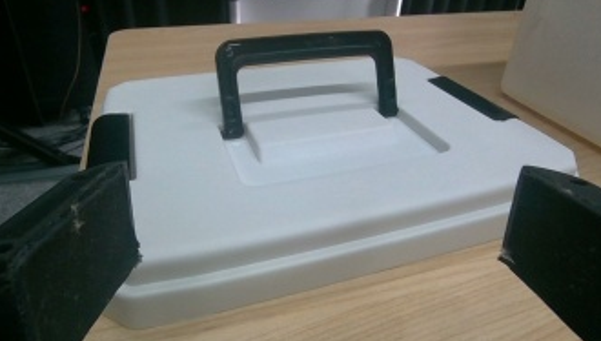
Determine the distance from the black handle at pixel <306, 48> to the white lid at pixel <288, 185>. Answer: 8.4 cm.
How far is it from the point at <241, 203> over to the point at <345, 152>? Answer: 6.9 cm.
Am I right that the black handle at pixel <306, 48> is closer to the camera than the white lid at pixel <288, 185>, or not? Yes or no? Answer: No.
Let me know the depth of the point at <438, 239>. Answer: 18.0 cm.
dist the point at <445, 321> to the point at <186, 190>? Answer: 11.7 cm.
